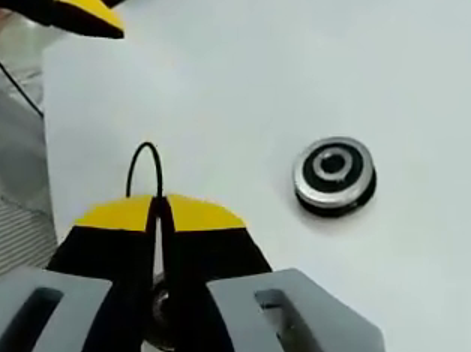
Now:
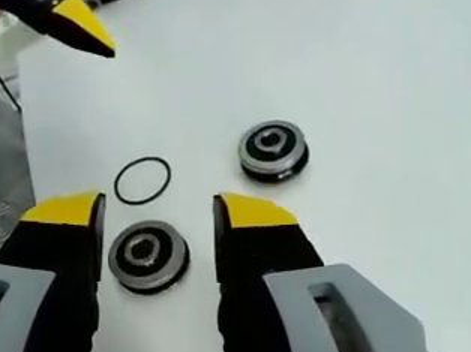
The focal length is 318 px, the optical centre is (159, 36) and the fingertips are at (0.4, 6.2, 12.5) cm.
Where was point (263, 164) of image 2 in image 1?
[324, 195]
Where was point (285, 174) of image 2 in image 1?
[349, 207]
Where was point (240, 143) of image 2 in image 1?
[295, 165]
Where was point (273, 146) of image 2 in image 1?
[337, 172]
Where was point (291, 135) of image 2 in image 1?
[358, 157]
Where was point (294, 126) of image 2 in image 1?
[360, 144]
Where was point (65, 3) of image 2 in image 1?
out of view
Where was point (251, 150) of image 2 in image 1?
[309, 177]
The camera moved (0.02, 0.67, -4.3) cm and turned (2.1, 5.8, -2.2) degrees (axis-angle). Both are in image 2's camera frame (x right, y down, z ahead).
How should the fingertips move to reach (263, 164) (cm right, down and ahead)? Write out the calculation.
In image 1: (324, 195)
Lens distortion: too large to triangulate
Estimated depth ≈ 16.5 cm
Right of the camera ≈ 6.0 cm
Down from the camera ≈ 7.3 cm
From the fingertips = (right, down, depth) - fingertips = (6.0, 7.3, 16.5) - (0.4, 6.2, 12.5) = (5.6, 1.1, 4.0) cm
If I closed now, would that point be between the fingertips? no
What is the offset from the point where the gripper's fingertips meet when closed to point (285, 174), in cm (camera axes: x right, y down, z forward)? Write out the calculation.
In image 1: (349, 207)
Lens distortion: too large to triangulate
Estimated depth ≈ 16.0 cm
Right of the camera ≈ 7.3 cm
Down from the camera ≈ 7.9 cm
From the fingertips = (right, down, depth) - fingertips = (7.3, 7.9, 16.0) - (0.4, 6.2, 12.5) = (6.9, 1.7, 3.5) cm
If I closed now, would that point be between the fingertips? no
